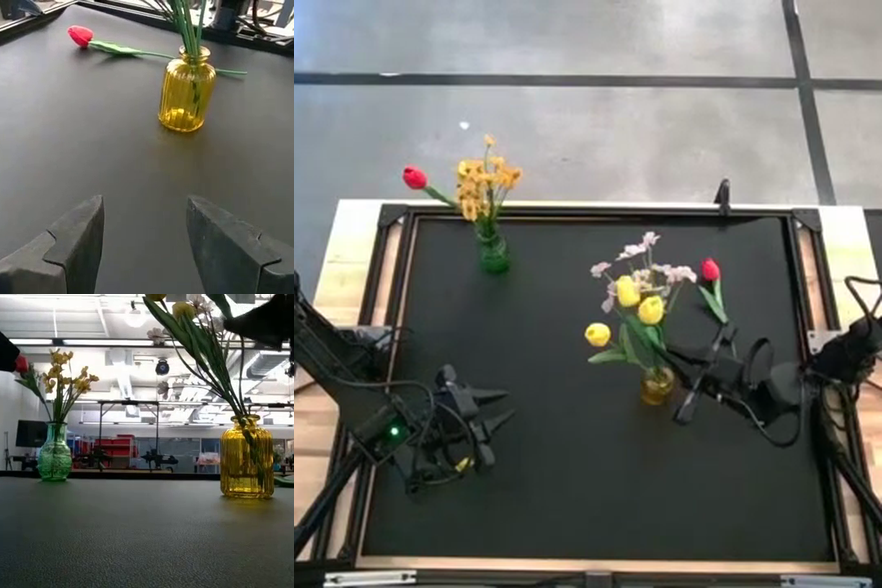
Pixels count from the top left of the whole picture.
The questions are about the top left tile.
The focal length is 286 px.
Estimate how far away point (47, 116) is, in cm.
38.6
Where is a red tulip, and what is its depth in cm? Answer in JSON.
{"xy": [80, 35], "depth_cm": 53.3}
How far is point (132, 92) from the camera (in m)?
0.437
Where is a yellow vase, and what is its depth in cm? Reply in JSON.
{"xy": [188, 91], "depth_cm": 33.3}
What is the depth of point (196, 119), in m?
0.361
